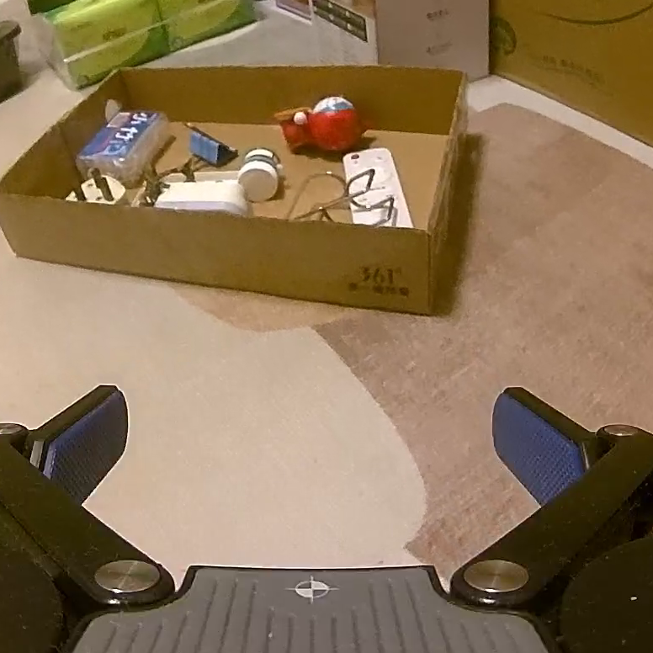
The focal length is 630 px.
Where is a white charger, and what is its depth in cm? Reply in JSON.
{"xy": [203, 196], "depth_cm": 39.1}
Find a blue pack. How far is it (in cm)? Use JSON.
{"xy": [123, 143], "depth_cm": 53.0}
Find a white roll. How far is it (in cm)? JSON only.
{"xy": [261, 171], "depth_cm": 47.4}
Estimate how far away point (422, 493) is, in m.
0.292
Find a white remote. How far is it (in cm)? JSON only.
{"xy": [379, 188], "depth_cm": 45.9}
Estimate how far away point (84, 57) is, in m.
0.696
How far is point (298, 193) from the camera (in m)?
0.495
